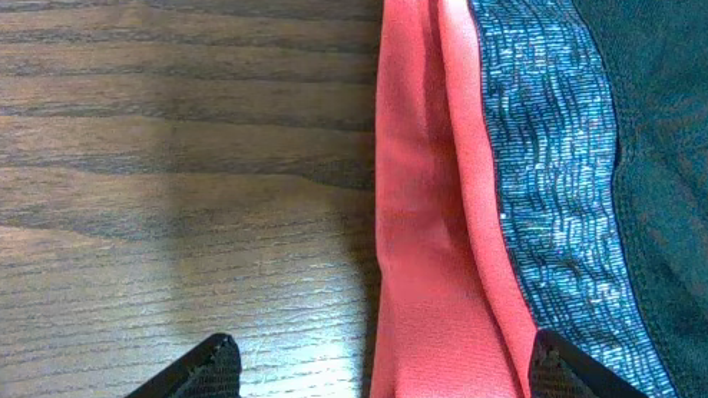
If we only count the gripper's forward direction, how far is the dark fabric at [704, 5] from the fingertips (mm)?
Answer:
102 mm.
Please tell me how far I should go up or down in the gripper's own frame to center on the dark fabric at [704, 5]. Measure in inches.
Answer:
Up 2.4 in.
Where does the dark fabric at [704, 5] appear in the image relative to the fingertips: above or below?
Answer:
Above.
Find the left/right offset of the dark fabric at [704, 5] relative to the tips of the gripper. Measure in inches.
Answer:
Right 4.5 in.
